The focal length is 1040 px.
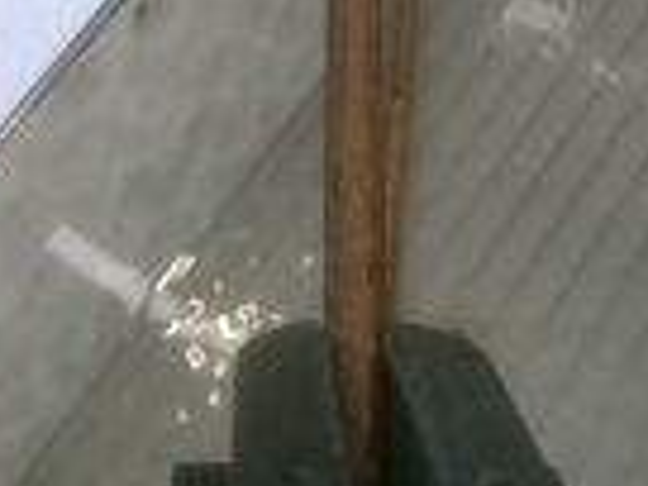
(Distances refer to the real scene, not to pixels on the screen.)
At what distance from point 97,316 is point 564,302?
0.111 metres

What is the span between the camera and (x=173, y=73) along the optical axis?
0.241 m

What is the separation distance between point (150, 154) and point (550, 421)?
0.359 feet

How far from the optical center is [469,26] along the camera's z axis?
0.284m

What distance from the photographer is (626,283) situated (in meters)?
0.238

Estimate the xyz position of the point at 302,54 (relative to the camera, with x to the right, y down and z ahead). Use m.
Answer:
(-0.006, -0.049, 0.279)

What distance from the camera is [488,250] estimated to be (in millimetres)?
250

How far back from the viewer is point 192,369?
25.2cm

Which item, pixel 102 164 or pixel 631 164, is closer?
pixel 102 164

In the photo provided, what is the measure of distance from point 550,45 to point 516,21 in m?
0.012

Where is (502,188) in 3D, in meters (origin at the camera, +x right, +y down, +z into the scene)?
(0.043, -0.013, 0.258)

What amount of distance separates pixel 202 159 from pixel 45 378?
0.219 ft

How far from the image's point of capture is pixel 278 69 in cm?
27.4

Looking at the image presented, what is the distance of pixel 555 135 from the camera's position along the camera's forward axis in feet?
0.859

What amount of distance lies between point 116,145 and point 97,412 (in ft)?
0.218

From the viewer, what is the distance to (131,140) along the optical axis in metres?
0.237

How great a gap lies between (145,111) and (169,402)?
69 mm

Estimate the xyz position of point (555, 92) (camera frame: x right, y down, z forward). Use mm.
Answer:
(57, -37, 268)

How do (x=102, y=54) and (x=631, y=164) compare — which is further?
(x=631, y=164)

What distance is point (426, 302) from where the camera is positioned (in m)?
0.247
